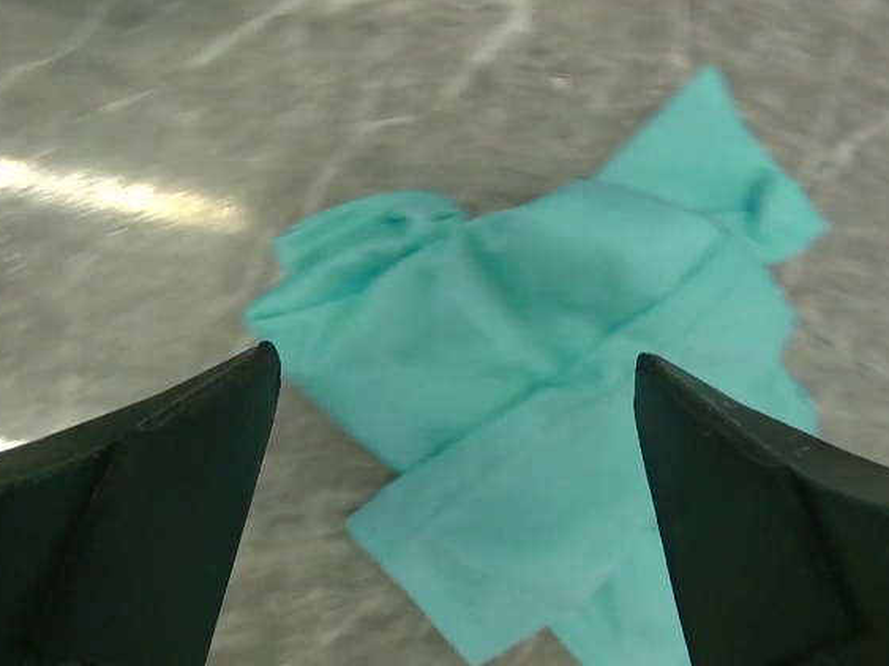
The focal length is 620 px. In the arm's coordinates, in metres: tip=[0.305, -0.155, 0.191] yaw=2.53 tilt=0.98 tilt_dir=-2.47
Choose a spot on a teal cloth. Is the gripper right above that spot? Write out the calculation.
Teal cloth: pixel (469, 346)
Spot straight below the gripper: (338, 340)
Gap right in the picture ≈ 0.067 m
Gap up in the picture ≈ -0.003 m
Picture right, in the arm's axes = (cos(yaw), sin(yaw)) = (cos(2.53), sin(2.53)) = (-0.819, 0.574)
Picture up, in the arm's axes = (-sin(yaw), cos(yaw)) = (-0.574, -0.819)
Move = gap right × picture right + gap up × picture up = 0.067 × (-0.819, 0.574) + (-0.003) × (-0.574, -0.819) = (-0.053, 0.041) m
Target = tip + move = (0.305, -0.155) + (-0.053, 0.041) = (0.252, -0.114) m
Distance to move = √((-0.053)² + 0.041²) = 0.067 m
Lined up (within 0.02 m)? 0.067 ≥ 0.02, so no
